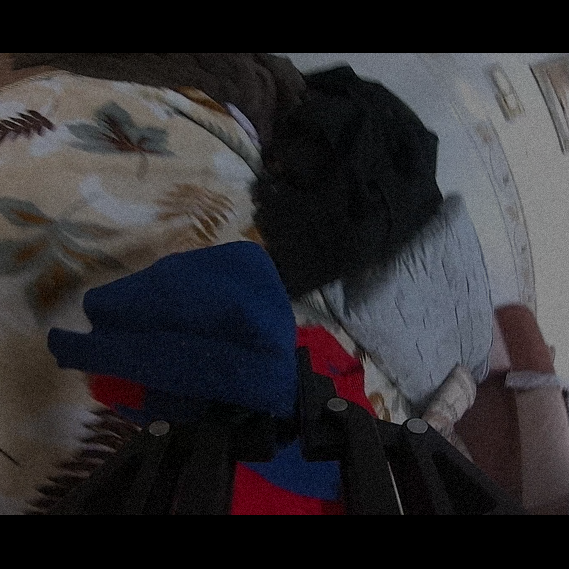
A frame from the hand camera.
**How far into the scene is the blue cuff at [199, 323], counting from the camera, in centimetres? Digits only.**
9.4

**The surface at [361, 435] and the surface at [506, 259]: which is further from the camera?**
surface at [506, 259]

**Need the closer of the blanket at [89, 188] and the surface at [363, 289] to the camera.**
blanket at [89, 188]

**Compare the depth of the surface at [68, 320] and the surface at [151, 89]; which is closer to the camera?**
surface at [68, 320]

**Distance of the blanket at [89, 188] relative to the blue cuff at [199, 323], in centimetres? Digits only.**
23.4

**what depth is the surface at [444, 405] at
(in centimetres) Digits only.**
54.1

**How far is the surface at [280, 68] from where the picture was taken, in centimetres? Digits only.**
42.1

